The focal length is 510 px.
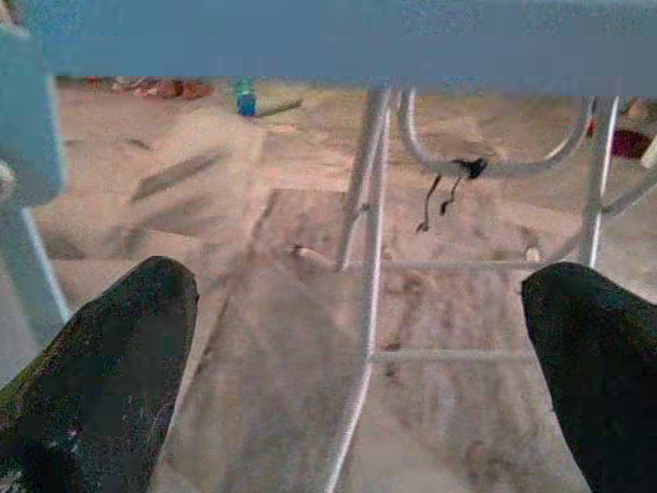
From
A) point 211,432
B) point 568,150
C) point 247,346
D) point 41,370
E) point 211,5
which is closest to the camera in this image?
point 41,370

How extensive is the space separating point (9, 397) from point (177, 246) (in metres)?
1.162

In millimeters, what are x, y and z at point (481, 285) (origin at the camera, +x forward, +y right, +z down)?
(1094, 330, 84)

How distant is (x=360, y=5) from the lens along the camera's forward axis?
0.183 m

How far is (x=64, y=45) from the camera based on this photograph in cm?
19.3

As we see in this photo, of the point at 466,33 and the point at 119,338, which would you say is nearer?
the point at 119,338

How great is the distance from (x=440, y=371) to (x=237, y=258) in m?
0.507

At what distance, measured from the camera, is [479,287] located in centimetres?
108.8

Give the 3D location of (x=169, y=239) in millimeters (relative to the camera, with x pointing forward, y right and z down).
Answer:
(1198, -379, -18)

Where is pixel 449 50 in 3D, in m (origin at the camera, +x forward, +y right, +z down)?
(0.196, 0.046, -0.076)

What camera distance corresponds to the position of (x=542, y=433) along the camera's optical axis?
0.847 metres

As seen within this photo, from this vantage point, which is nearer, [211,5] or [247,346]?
[211,5]

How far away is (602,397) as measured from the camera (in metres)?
0.075

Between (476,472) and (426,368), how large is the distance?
0.197m

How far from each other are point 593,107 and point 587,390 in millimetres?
746

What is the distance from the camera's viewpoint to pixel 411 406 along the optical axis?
878 millimetres

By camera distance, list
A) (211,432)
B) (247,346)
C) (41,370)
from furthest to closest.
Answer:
1. (247,346)
2. (211,432)
3. (41,370)

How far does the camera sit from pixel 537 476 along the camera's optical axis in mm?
795

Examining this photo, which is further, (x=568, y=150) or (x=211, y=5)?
(x=568, y=150)

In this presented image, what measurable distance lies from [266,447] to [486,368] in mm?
423

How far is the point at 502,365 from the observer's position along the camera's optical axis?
37.23 inches

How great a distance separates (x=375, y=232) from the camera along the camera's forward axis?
748 millimetres

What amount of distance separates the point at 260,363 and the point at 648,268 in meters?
0.903
